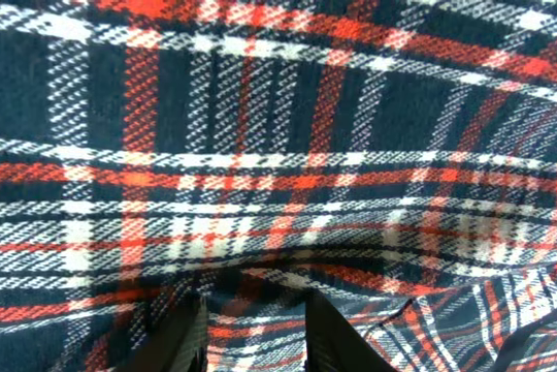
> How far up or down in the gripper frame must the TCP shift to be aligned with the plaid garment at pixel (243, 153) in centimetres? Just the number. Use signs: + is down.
-4.7
